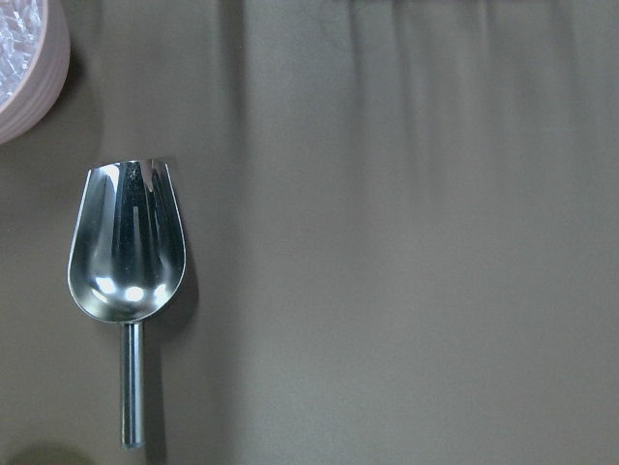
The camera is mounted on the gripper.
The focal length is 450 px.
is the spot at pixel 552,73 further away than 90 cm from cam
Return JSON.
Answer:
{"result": false}
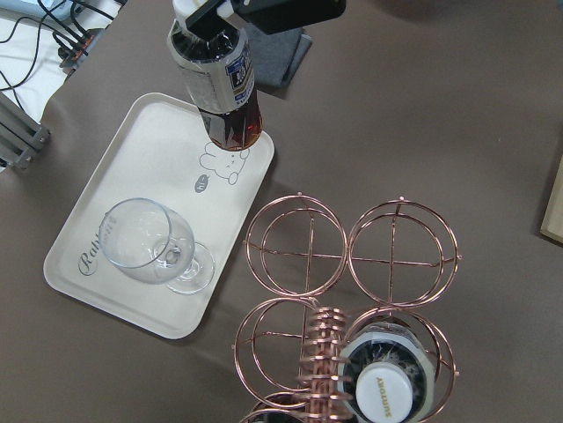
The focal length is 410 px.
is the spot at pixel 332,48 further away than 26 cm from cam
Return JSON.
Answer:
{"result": true}
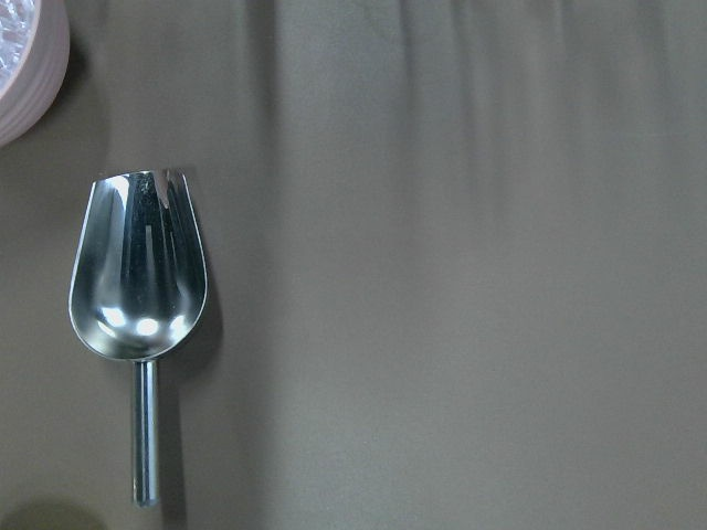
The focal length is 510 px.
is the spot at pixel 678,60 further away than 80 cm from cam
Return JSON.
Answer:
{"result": false}
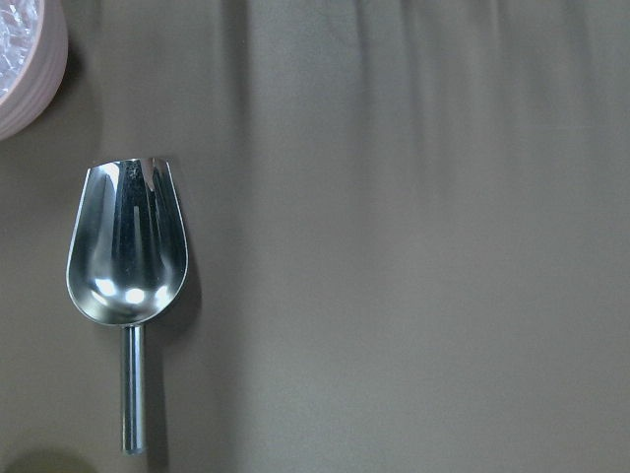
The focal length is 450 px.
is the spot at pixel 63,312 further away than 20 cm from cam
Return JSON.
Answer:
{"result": true}
